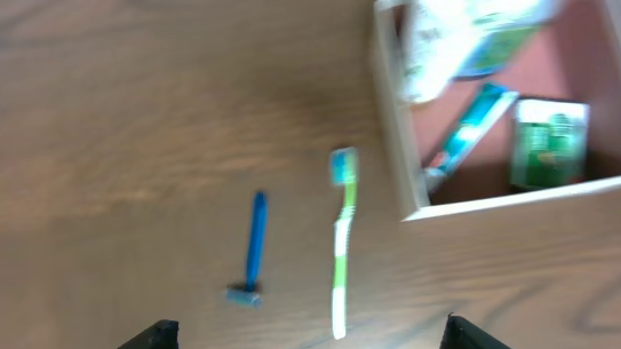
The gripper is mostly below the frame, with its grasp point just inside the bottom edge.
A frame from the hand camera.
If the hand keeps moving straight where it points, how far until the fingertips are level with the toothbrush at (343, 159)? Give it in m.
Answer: about 0.307 metres
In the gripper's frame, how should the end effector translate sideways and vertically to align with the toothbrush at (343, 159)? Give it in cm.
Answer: right 4.4 centimetres; down 5.7 centimetres
